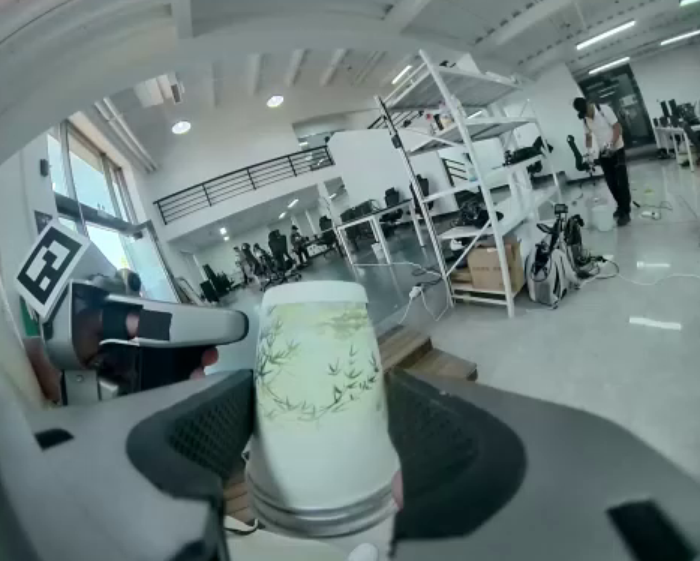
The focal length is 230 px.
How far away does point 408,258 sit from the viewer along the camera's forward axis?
3.109 meters

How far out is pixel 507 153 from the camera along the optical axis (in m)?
2.099

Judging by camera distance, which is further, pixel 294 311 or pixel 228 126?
pixel 228 126

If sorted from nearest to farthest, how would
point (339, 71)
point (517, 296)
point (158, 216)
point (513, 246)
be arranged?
1. point (513, 246)
2. point (517, 296)
3. point (158, 216)
4. point (339, 71)

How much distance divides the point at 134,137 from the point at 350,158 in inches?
234.95

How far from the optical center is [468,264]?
1.794 meters

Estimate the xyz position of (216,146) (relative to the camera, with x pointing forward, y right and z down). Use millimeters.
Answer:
(5405, -3975, -4074)

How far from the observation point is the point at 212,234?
6109 mm

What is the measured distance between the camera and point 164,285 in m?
4.454

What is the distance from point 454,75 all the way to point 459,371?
6.811ft

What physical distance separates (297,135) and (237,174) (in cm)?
249.0

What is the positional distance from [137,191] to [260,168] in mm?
3611

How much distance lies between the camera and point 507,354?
4.241 ft

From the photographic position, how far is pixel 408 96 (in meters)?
1.490

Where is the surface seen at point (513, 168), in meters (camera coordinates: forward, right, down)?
(1.544, 1.367, -0.877)

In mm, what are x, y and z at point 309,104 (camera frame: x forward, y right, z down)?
(6418, -1257, -6115)

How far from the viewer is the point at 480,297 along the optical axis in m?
1.816

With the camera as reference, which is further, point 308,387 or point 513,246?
point 513,246

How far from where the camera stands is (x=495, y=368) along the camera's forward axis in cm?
125.0

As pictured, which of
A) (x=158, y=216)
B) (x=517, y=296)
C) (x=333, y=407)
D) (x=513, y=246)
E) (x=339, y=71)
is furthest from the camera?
(x=339, y=71)

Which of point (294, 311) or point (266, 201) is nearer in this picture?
point (294, 311)

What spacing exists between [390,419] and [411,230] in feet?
17.505

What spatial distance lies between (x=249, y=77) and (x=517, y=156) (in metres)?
7.151
